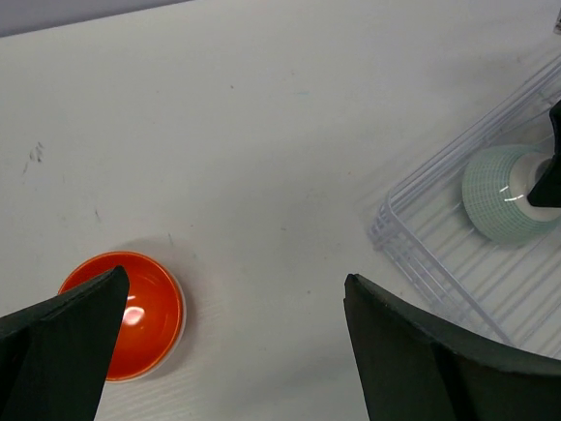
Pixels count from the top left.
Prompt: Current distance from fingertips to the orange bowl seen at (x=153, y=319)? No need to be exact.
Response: 9 in

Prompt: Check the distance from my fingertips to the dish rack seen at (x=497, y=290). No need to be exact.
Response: 16 in

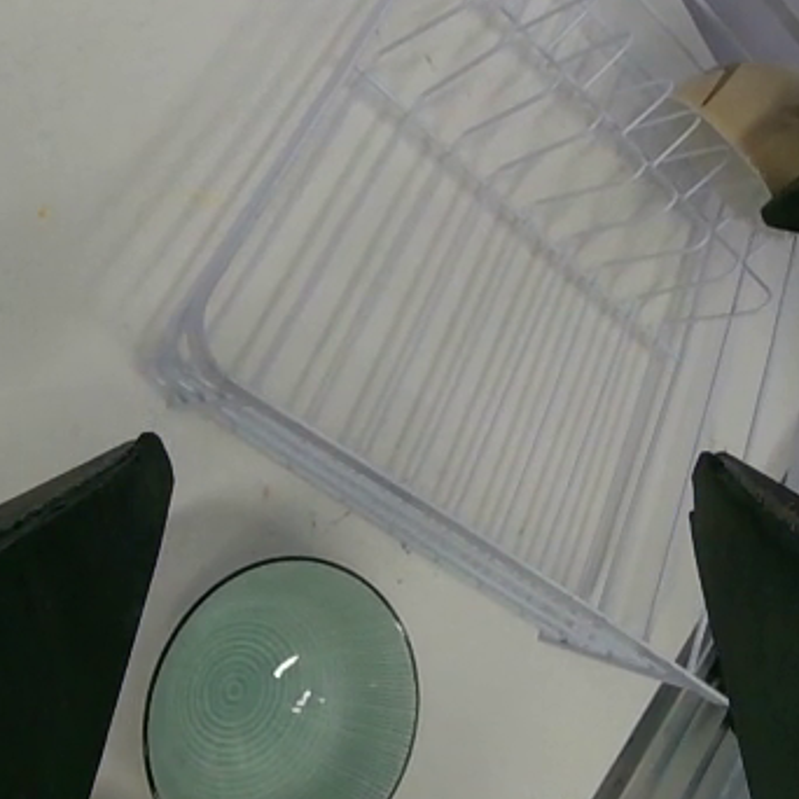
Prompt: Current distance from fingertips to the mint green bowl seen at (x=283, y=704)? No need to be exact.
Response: 11 in

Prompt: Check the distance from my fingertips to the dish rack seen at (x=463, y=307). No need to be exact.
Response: 14 in

